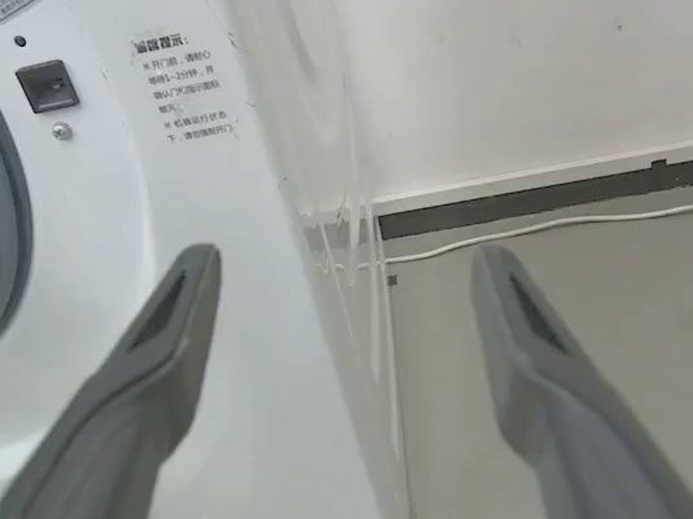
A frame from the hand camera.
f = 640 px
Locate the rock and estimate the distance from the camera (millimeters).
No rock in this image
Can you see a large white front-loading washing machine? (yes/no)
Yes
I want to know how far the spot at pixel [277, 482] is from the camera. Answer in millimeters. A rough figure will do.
420
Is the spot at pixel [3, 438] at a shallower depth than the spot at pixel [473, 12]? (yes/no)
Yes
